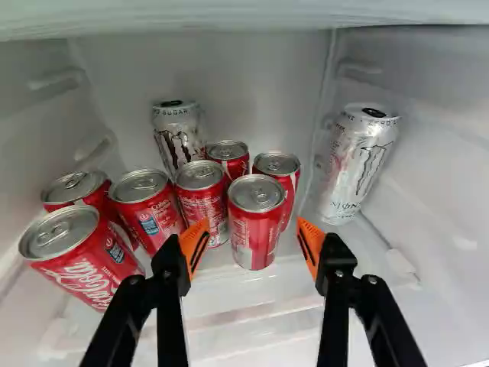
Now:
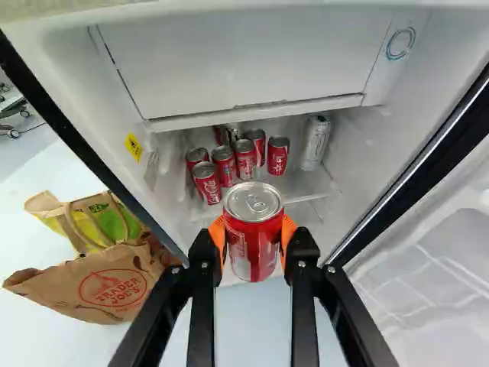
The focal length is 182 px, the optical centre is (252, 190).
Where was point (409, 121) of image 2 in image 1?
out of view
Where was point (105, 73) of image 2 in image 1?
out of view
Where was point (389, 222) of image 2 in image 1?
out of view
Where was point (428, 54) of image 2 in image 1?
out of view
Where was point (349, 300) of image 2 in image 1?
on the gripper
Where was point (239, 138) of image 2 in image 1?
[194, 155]
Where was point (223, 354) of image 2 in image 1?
out of view
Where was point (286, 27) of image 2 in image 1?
out of view
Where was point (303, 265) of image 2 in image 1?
on the gripper
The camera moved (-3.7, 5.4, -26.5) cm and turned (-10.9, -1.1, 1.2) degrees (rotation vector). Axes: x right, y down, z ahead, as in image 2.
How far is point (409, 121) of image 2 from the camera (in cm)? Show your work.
Same point in image 1: out of view, so can't triangulate
Depth ≈ 27.0 cm
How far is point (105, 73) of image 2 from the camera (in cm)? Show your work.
Same point in image 1: out of view, so can't triangulate
Depth ≈ 18.7 cm
